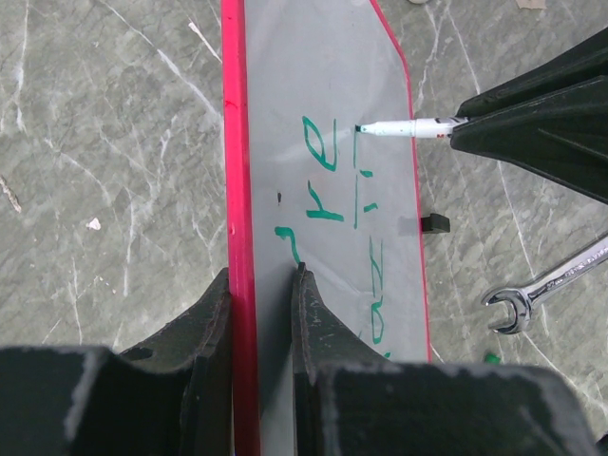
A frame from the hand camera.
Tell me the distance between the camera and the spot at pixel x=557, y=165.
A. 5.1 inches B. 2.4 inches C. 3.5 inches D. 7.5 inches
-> D.
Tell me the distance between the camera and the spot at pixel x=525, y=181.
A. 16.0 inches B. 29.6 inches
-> A.
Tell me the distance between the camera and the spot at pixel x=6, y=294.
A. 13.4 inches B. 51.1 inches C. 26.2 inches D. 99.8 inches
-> A.
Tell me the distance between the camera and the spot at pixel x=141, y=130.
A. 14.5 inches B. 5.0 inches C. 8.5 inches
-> A.
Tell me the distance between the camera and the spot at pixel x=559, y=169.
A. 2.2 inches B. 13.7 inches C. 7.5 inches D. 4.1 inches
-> C.
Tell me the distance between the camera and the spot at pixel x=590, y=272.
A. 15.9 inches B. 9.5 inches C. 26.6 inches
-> A.
